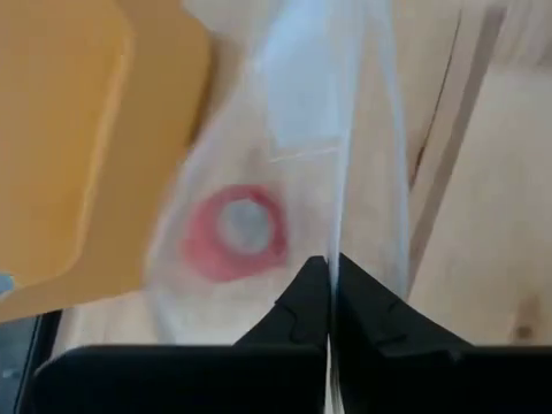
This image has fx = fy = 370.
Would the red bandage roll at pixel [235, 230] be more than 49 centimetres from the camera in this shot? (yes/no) no
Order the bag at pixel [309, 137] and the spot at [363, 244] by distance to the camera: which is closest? The spot at [363, 244] is closest.
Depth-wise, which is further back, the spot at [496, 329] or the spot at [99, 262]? The spot at [99, 262], by depth.
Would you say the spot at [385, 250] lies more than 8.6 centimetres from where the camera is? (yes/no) yes
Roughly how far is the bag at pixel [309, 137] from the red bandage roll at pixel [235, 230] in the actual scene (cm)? 8.4 centimetres
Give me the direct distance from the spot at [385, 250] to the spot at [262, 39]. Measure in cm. Roughly 17.9 centimetres.
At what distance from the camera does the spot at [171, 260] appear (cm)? Maybe 30.6 centimetres.
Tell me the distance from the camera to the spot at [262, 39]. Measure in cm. Maybe 27.4 centimetres.
